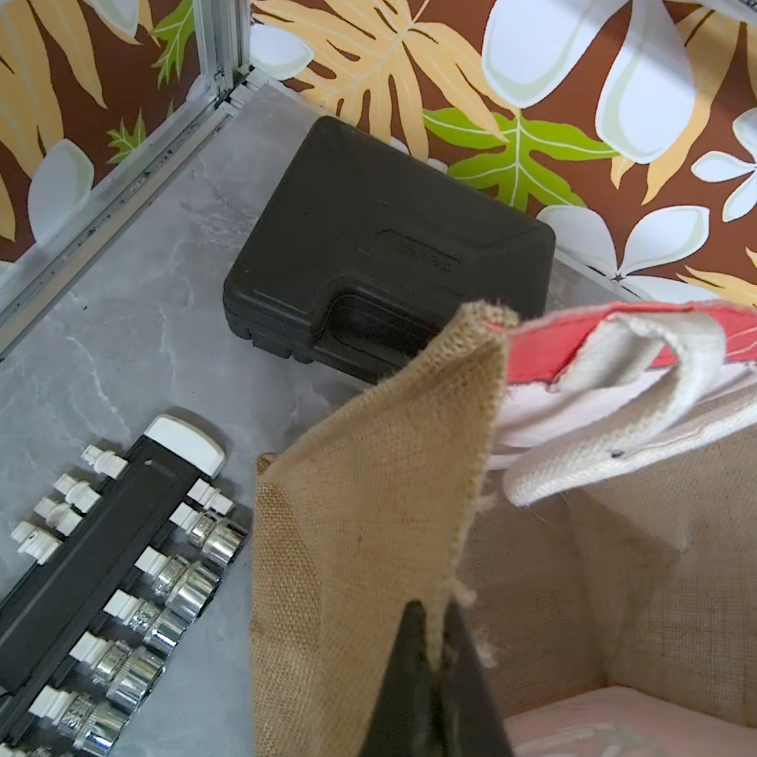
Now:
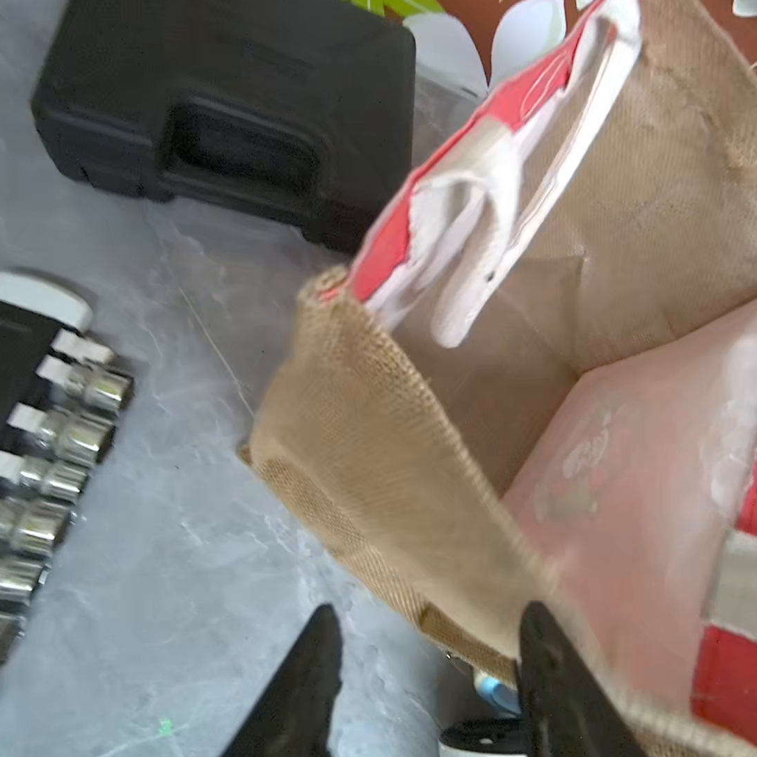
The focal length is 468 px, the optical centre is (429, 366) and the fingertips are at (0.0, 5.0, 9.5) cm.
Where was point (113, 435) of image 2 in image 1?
[216, 590]
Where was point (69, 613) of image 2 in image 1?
out of view
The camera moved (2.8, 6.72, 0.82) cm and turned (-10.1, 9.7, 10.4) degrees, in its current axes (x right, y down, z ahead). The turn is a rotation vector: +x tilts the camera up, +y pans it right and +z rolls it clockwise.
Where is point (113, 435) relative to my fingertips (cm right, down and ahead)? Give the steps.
Match in image 1: (216, 590)
Lens distortion: small, but non-square pixels can throw off triangulation
Depth ≈ 28.1 cm
Right of the camera ≈ -19.0 cm
Down from the camera ≈ 3.9 cm
From the fingertips = (right, down, depth) − fingertips = (-19.0, 3.9, 28.1) − (0.0, 5.0, 9.5) = (-19.0, -1.1, 18.6) cm
Is that point where the fingertips would close? no
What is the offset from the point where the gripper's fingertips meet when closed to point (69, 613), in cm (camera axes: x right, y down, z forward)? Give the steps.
Match in image 1: out of view, so can't triangulate
Depth ≈ 25.5 cm
Right of the camera ≈ -19.7 cm
Down from the camera ≈ 12.6 cm
From the fingertips = (right, down, depth) − fingertips = (-19.7, 12.6, 25.5) − (0.0, 5.0, 9.5) = (-19.7, 7.6, 16.0) cm
Is that point where the fingertips would close? no
